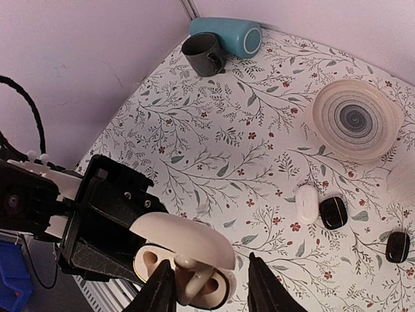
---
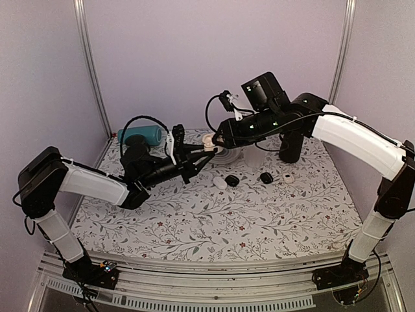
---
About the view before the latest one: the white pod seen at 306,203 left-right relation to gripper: Right.
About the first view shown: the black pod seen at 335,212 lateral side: Right.
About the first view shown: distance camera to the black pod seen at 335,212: 31.1 cm.
